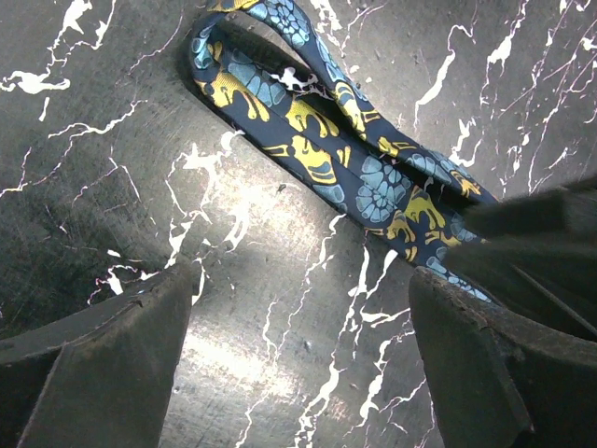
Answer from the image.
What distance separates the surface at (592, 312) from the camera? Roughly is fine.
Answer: 166 mm
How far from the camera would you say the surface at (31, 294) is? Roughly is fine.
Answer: 189 mm
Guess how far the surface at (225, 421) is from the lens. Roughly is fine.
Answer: 226 mm
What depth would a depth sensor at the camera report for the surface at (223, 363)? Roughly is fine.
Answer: 224 mm
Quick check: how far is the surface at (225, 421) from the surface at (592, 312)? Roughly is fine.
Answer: 191 mm
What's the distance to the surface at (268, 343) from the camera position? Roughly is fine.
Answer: 233 mm
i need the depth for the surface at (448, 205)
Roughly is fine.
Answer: 272 mm
